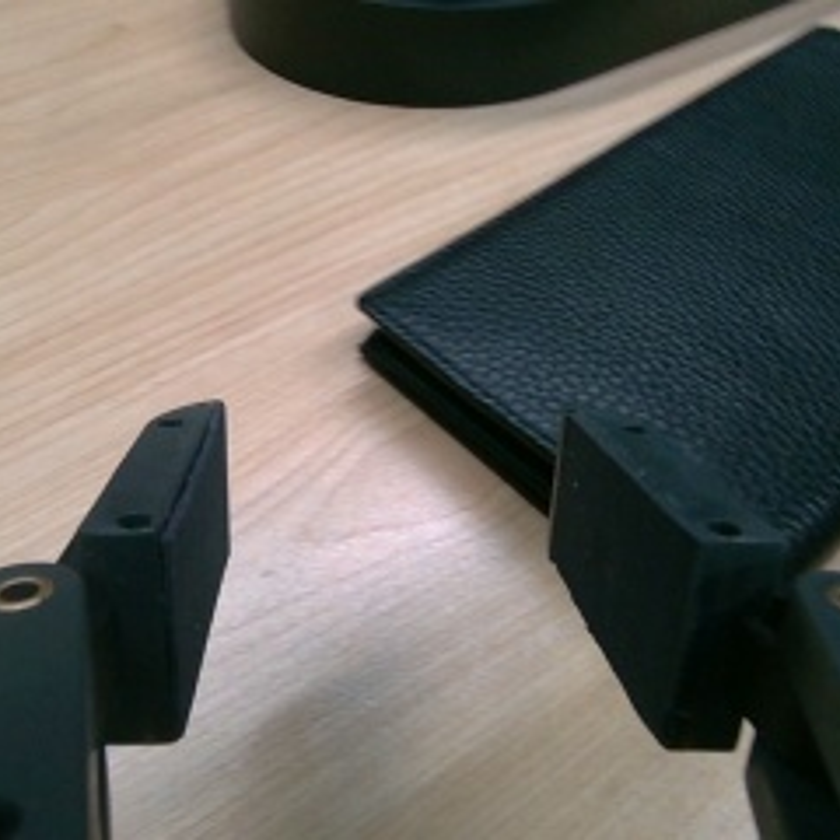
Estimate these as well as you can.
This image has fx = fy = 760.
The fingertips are 0.03 m off the work surface.
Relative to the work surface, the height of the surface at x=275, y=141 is 0.00 m.
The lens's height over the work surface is 0.12 m.
